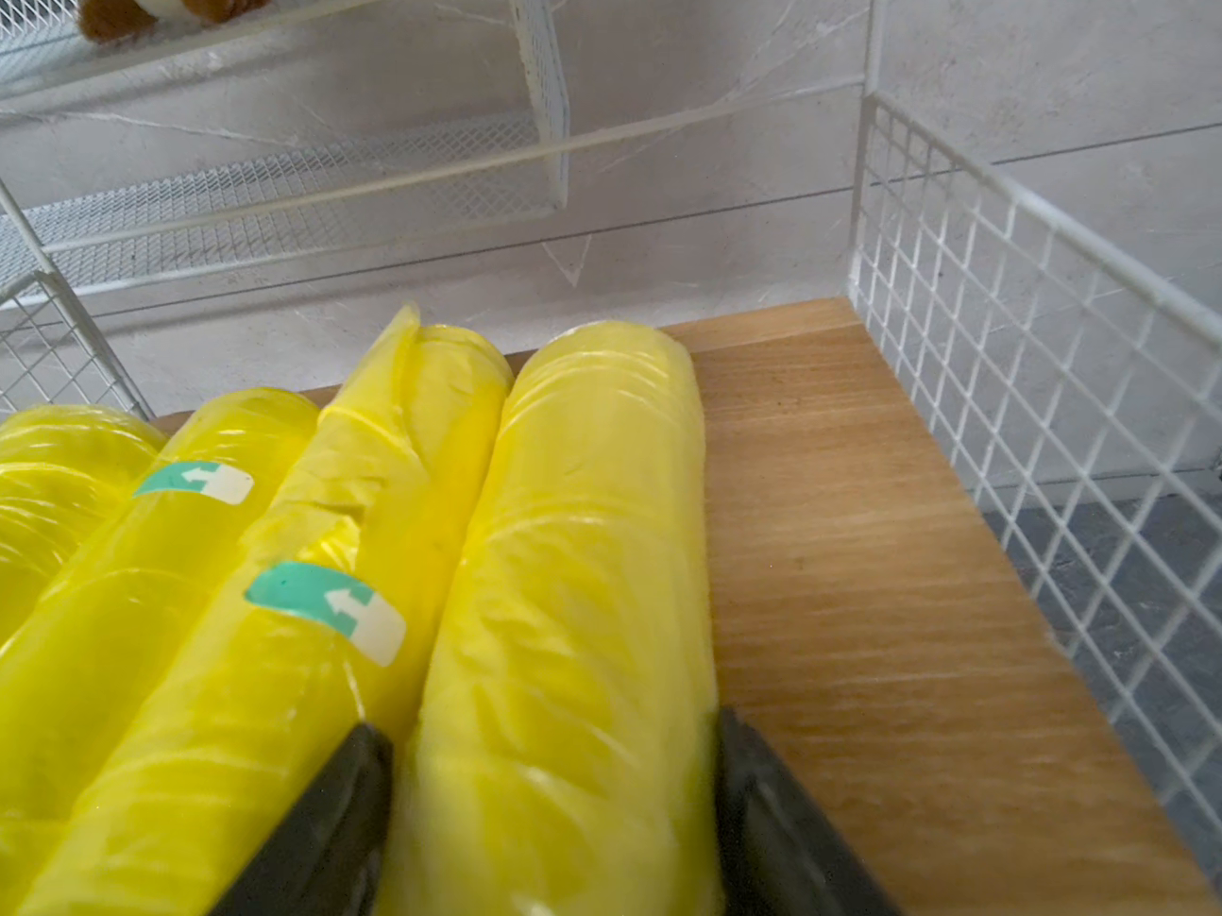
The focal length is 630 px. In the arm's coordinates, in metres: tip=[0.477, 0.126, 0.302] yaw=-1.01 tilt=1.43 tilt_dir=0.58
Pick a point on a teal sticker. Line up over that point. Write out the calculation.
Teal sticker: at (319, 593)
Going straight down, the gripper lands at: (563, 750)
Gap right in the picture ≈ -0.040 m
Gap up in the picture ≈ 0.023 m
Picture right, in the arm's axes = (cos(yaw), sin(yaw)) = (cos(-1.01), sin(-1.01)) = (0.532, -0.847)
Picture up, in the arm's axes = (-sin(yaw), cos(yaw)) = (0.847, 0.532)
Move = gap right * picture right + gap up * picture up = -0.040 * (0.532, -0.847) + 0.023 * (0.847, 0.532) = (-0.002, 0.046) m
Goal = tip + move = (0.477, 0.126) + (-0.002, 0.046) = (0.475, 0.172) m
Distance to move = sqrt((-0.002)^2 + 0.046^2) = 0.046 m
Lined up already (within 0.02 m)? 0.046 >= 0.02, so no
